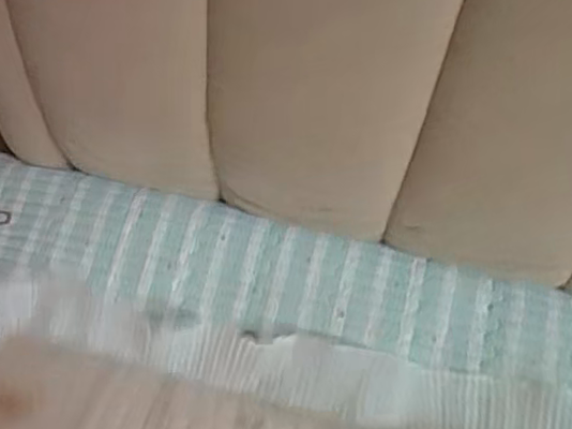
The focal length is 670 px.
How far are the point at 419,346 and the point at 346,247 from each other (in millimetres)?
103

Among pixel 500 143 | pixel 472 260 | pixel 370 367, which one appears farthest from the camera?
pixel 472 260

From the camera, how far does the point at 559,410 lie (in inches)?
21.76

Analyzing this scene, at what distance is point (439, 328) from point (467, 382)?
0.153 feet

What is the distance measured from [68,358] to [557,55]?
40.8cm

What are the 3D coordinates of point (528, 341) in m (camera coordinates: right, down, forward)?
(0.194, 0.103, 0.581)

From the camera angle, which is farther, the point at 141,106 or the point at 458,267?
the point at 458,267

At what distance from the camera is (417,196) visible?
0.524 m

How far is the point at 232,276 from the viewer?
0.582m

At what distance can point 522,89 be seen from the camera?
0.421 m

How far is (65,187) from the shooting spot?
0.610 m

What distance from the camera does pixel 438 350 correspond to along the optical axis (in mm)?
575

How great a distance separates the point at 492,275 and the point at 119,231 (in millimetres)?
327

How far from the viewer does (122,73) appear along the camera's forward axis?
0.528 meters

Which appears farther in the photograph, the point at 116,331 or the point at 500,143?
the point at 116,331

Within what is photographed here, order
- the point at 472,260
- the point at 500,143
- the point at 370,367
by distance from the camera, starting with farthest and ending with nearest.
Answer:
the point at 472,260 > the point at 370,367 > the point at 500,143

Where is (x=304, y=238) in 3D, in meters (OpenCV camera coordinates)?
(0.015, 0.021, 0.607)

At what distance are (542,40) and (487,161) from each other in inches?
3.72

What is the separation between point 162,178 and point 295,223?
4.99 inches

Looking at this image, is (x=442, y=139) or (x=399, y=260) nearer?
(x=442, y=139)

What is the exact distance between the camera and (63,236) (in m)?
0.586

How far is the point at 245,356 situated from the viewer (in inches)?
21.29

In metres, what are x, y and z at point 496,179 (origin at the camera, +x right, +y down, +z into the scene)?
(0.140, -0.024, 0.476)
